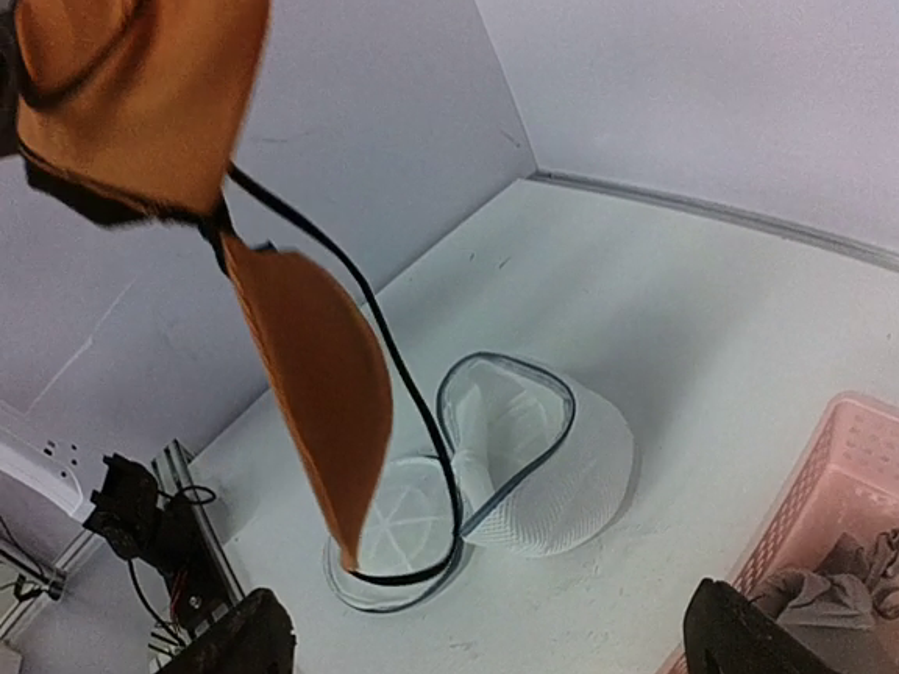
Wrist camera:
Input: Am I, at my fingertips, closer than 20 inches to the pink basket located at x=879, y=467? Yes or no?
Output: Yes.
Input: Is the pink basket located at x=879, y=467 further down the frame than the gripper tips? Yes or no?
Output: No.
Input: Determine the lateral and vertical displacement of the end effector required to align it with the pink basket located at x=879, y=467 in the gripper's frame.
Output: Right 11.6 inches and down 5.3 inches.
